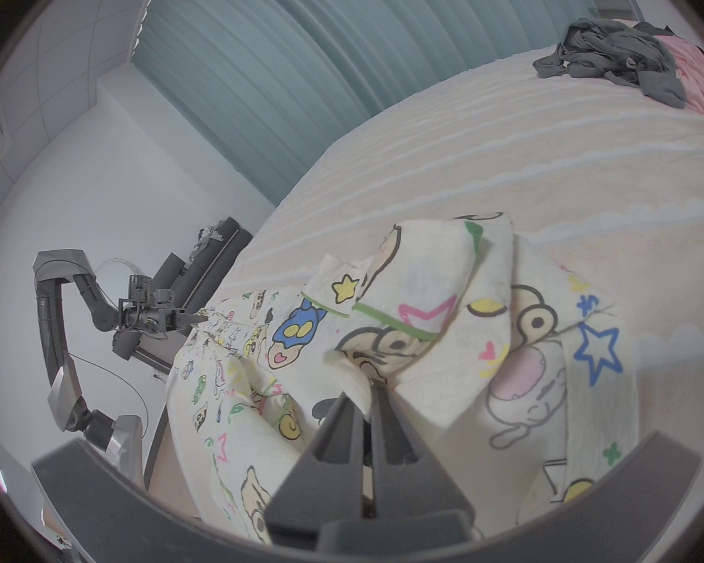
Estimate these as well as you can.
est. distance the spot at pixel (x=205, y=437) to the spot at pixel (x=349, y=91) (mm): 1717
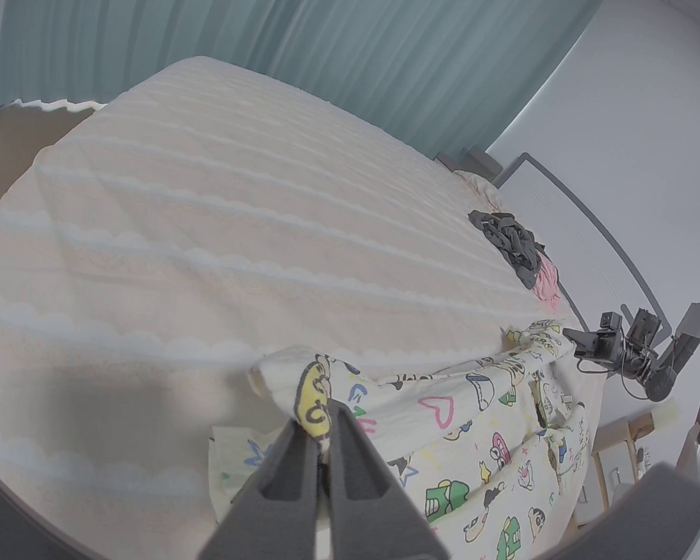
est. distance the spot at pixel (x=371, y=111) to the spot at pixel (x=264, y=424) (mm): 1612
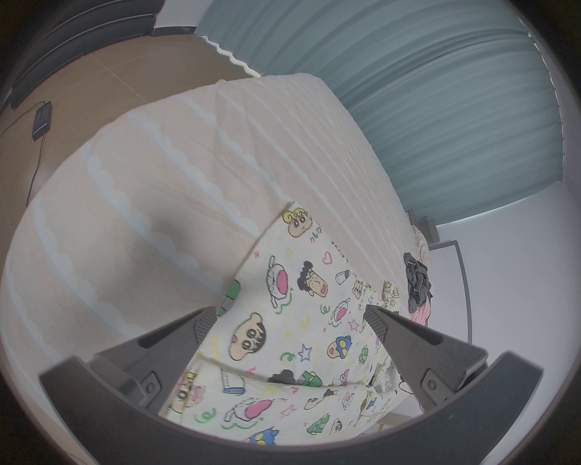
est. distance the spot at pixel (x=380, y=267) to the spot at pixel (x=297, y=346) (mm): 387
